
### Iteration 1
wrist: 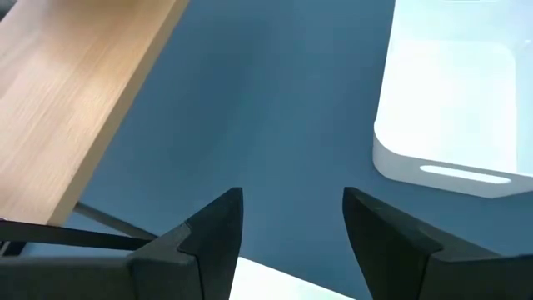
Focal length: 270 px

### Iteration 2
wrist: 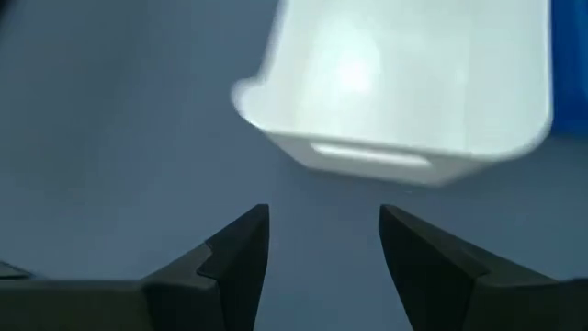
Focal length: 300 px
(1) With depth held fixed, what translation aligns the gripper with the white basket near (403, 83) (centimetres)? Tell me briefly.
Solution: Jog 7.1 centimetres to the right and 3.9 centimetres up.
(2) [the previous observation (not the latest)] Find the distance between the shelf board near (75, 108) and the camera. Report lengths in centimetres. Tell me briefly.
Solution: About 19.8 centimetres.
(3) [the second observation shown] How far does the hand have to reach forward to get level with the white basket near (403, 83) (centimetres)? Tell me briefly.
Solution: About 13.8 centimetres, forward only.
